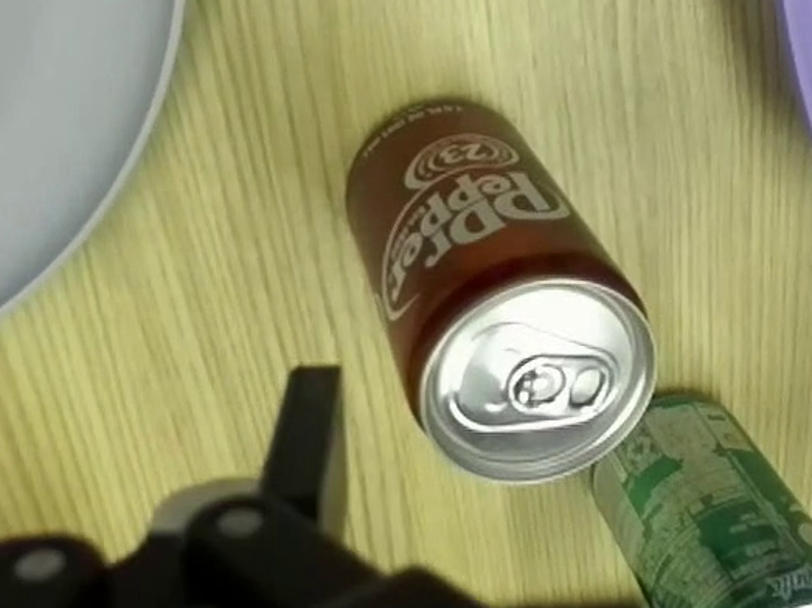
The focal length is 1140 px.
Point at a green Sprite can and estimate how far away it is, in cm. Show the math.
Position in the image: (730, 531)
Opposite edges: (649, 607), (794, 497)
Size in the image = √((794 - 649)² + (607 - 497)²) = 182 px
Physical size ≈ 5.5 cm
Distance from the camera = focal length × physical size / size in the image = 1140 × 5.5 / 182 = 34.5 cm
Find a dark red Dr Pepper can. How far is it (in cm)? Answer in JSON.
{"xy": [468, 213], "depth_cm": 26.2}
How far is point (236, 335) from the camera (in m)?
0.349
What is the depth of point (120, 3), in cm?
28.8
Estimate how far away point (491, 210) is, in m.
0.261
